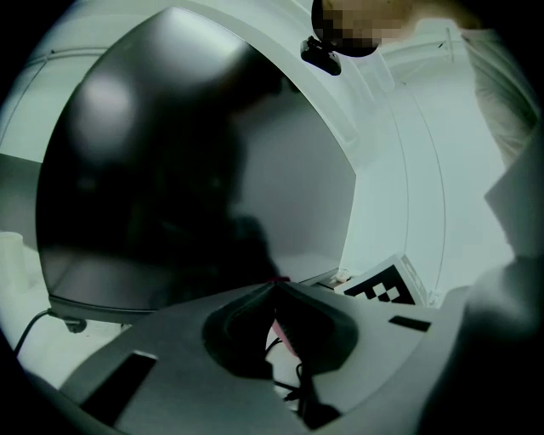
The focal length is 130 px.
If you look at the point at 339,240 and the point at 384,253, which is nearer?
the point at 339,240

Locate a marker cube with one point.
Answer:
(382, 286)

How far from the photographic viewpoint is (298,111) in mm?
170

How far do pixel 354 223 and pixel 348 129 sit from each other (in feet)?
2.974

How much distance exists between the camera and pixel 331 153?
0.260 meters

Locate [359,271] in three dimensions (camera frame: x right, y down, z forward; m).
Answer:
(0.713, 0.440, 0.888)

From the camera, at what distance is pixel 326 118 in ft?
2.977

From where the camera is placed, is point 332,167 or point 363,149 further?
point 363,149

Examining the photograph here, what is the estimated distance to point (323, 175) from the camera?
0.244m

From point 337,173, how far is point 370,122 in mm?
1386

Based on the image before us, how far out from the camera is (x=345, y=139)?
3.661 feet

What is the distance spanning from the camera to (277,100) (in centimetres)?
14.0

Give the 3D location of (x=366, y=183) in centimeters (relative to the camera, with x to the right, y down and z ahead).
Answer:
(84.6, -31.3, 98.5)

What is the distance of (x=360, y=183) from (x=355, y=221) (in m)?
0.357

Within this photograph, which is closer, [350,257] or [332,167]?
[332,167]

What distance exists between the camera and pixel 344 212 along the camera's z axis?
0.369 meters

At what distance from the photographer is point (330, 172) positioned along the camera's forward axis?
0.265 meters

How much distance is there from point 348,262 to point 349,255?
2.73 inches
